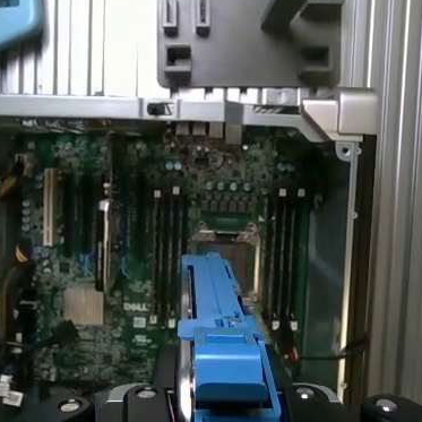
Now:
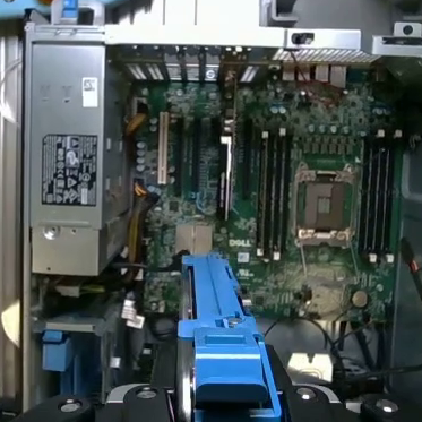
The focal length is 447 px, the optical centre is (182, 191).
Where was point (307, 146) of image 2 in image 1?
[205, 204]
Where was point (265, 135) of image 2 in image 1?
[157, 194]
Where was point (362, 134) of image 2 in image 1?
[264, 191]
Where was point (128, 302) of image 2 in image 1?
[4, 378]
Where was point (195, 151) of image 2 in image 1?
[85, 209]
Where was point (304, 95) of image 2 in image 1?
[201, 150]
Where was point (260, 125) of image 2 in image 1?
[155, 181]
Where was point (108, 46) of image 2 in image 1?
out of view
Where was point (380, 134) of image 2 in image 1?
[282, 193]
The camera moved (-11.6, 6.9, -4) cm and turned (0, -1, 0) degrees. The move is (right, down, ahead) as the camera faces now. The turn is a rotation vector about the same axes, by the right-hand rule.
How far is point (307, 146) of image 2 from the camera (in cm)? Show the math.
Match in image 1: (205, 204)
Lens distortion: small
Corrected for the turn = (205, 204) rotated by (0, 1, 0) degrees = (213, 204)
Shift in x = 213 - 307 = -94 px
Pixels from centre = 213 - 182 = 31 px
Depth = (focal length × move right - pixels from centre × move ahead) / shift = (447 × (-11.6) - 31 × (-4)) / (-94) = (-5185.2 - (-124)) / (-94) = -5061.2 / (-94) = 53.8 cm
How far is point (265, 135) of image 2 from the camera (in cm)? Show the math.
Match in image 1: (157, 194)
Lens distortion: small
Corrected for the turn = (157, 194) rotated by (0, 1, 0) degrees = (165, 194)
Shift in x = 165 - 265 = -100 px
Pixels from centre = 165 - 182 = -17 px
Depth = (focal length × move right - pixels from centre × move ahead) / shift = (447 × (-11.6) - (-17) × (-4)) / (-100) = (-5185.2 - 68) / (-100) = -5253.2 / (-100) = 52.5 cm
